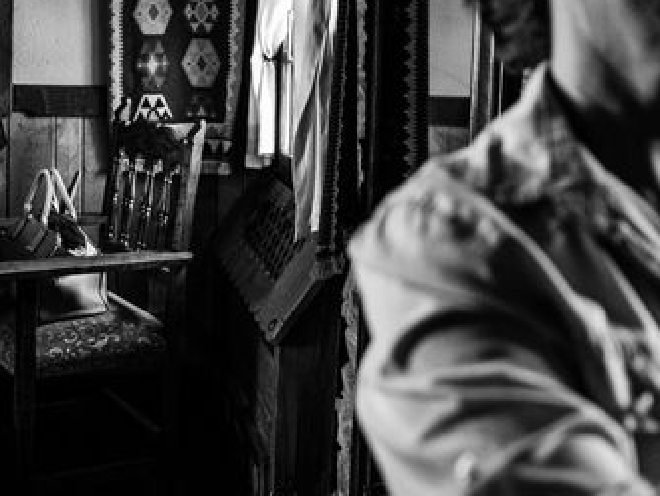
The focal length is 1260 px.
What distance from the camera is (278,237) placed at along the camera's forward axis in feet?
12.7

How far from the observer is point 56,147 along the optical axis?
4515 millimetres

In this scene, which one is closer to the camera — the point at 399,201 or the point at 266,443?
the point at 399,201

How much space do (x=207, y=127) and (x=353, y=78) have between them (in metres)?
1.93

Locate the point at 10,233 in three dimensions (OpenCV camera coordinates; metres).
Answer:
(-0.95, -0.04, 3.69)

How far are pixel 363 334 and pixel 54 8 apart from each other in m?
2.26

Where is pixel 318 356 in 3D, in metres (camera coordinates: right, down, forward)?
(-0.03, 0.29, 3.39)

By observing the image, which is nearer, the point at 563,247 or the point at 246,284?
the point at 563,247

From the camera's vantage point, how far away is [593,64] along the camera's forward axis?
863 mm

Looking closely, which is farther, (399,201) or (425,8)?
(425,8)

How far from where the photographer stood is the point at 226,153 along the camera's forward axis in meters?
4.56

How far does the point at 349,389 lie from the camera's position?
2890mm

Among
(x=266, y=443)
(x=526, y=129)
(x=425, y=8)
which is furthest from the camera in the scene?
(x=266, y=443)

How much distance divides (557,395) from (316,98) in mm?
2698

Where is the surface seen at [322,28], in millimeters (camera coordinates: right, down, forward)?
(-22, -591, 3402)

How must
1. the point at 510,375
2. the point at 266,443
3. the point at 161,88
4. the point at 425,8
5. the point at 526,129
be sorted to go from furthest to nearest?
the point at 161,88 > the point at 266,443 > the point at 425,8 > the point at 526,129 > the point at 510,375

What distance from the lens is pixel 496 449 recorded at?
0.72m

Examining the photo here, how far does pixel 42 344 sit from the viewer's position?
12.2ft

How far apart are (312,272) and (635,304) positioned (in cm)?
243

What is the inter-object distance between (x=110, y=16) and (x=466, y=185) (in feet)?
12.4

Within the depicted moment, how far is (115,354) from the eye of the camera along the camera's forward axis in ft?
12.4

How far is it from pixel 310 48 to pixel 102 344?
111 cm

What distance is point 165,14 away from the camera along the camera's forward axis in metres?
4.45
